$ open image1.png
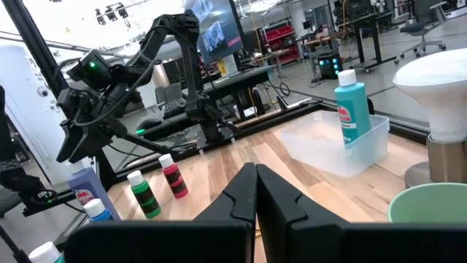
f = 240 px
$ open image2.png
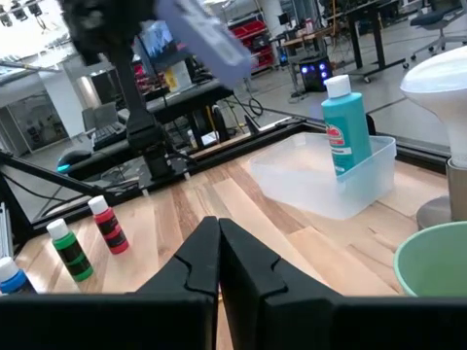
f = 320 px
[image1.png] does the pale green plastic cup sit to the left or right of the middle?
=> Right
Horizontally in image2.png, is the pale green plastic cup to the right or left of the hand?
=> Right
